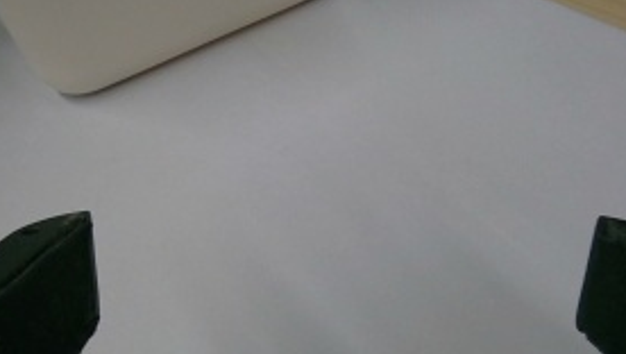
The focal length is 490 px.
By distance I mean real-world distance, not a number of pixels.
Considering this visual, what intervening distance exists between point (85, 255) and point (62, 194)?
0.729ft

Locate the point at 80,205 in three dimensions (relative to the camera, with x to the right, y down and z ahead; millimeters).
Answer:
(-131, 16, 271)

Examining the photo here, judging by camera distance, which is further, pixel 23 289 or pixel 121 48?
pixel 121 48

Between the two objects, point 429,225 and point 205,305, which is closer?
point 205,305

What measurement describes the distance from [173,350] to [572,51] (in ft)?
1.025

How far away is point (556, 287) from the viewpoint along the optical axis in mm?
220

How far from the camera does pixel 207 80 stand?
34.2cm

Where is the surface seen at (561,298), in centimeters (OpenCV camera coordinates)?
(10.6, 5.2, 21.6)

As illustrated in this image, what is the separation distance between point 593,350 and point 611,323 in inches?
5.58

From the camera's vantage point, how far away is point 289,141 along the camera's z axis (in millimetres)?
295

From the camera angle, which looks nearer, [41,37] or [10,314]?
[10,314]

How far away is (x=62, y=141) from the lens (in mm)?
308

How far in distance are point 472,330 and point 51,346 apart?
0.178m

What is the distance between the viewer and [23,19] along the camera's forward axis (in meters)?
0.281

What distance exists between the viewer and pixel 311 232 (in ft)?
0.814

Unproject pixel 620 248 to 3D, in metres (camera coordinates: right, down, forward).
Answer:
(0.048, 0.011, 0.078)

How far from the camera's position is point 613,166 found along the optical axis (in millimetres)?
268

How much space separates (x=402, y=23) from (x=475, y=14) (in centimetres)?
5.5

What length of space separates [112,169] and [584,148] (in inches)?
10.59

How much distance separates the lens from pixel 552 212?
250 mm

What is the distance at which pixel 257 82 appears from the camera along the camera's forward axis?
0.337m

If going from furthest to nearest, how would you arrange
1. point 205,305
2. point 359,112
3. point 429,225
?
1. point 359,112
2. point 429,225
3. point 205,305

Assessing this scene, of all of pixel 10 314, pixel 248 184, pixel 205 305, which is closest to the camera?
pixel 10 314
